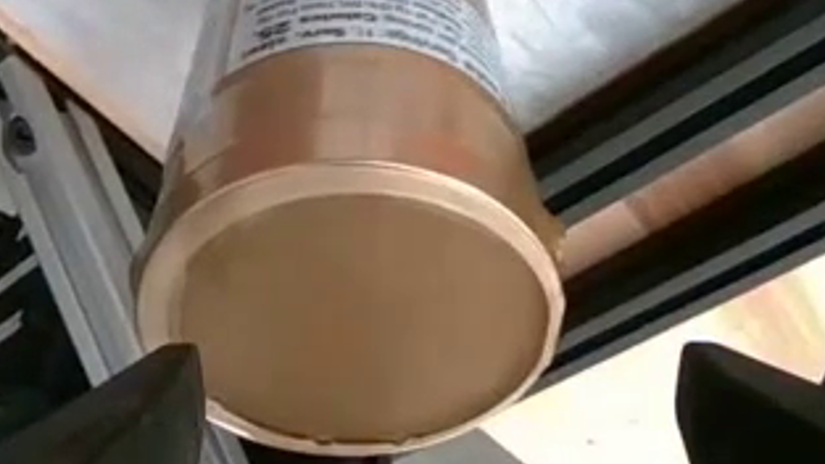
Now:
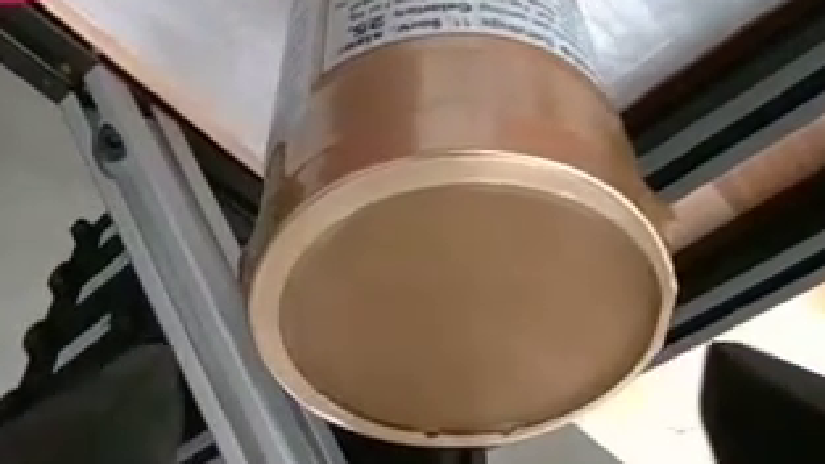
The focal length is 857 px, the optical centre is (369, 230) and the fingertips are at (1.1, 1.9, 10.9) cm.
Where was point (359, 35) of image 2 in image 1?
[264, 39]
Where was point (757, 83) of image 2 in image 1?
[664, 107]
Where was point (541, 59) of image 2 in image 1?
[444, 73]
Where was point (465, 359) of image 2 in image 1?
[361, 368]
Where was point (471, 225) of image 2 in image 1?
[365, 235]
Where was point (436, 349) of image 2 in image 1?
[330, 357]
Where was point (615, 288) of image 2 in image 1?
[506, 303]
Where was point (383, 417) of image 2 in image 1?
[275, 425]
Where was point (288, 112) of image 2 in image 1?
[191, 112]
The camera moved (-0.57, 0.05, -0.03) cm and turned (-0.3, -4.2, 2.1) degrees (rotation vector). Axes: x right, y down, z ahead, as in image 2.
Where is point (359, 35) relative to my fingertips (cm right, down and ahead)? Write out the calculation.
Same point in image 1: (264, 39)
Lens distortion: small
Without the rotation = (264, 39) rotated by (0.3, 4.2, -2.1) degrees = (320, 38)
Disparity in x = 320 - 359 = -39 px
Pixels from centre = 320 - 369 = -49 px
Depth = (focal length · move right - pixels from centre · move ahead) / disparity = (857 · (-0.57) - (-49) · (-0.03)) / (-39) = (-488.49 - 1.47) / (-39) = -489.96 / (-39) = 12.6 cm
Right of the camera = (x - centre x) · depth / focal length = (359 - 369) · 12.6 / 857 = -0.1 cm
Down from the camera = (y - centre y) · depth / focal length = (35 - 230) · 12.6 / 857 = -2.9 cm
From the fingertips = (right, down, depth) - fingertips = (-0.1, -2.9, 12.6) - (1.1, 1.9, 10.9) = (-1.2, -4.8, 1.7) cm
Between the fingers? no
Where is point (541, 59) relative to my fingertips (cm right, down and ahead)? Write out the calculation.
Same point in image 1: (444, 73)
Lens distortion: small
Without the rotation = (444, 73) rotated by (0.3, 4.2, -2.1) degrees = (502, 63)
Disparity in x = 502 - 541 = -39 px
Pixels from centre = 502 - 369 = 133 px
Depth = (focal length · move right - pixels from centre · move ahead) / disparity = (857 · (-0.57) - 133 · (-0.03)) / (-39) = (-488.49 - (-3.99)) / (-39) = -484.5 / (-39) = 12.4 cm
Right of the camera = (x - centre x) · depth / focal length = (541 - 369) · 12.4 / 857 = 2.5 cm
Down from the camera = (y - centre y) · depth / focal length = (59 - 230) · 12.4 / 857 = -2.5 cm
From the fingertips = (right, down, depth) - fingertips = (2.5, -2.5, 12.4) - (1.1, 1.9, 10.9) = (1.4, -4.4, 1.5) cm
Between the fingers? no
